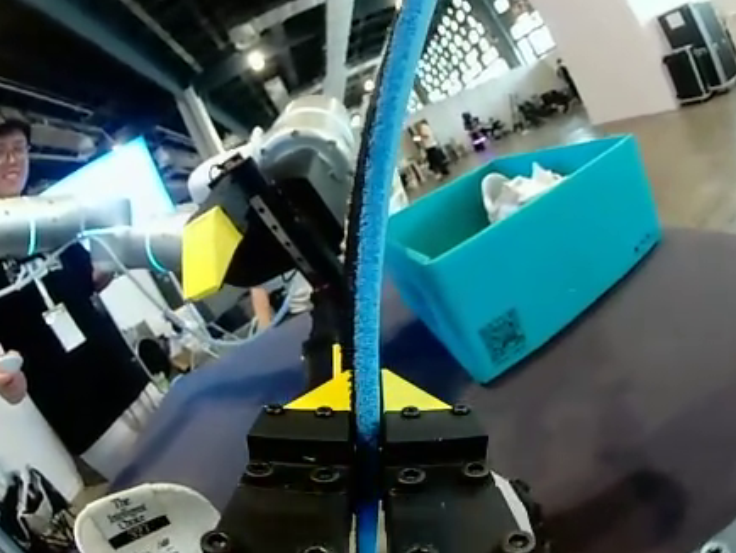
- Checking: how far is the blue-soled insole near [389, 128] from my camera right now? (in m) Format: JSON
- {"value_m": 0.07}
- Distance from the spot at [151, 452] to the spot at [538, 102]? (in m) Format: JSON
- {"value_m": 7.64}
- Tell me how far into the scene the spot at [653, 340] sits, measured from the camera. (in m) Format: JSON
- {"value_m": 0.24}
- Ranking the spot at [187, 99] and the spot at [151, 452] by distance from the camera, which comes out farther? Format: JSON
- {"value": "spot at [187, 99]"}
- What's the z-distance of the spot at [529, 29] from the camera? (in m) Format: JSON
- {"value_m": 5.11}
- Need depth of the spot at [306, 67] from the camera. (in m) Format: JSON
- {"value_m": 6.73}
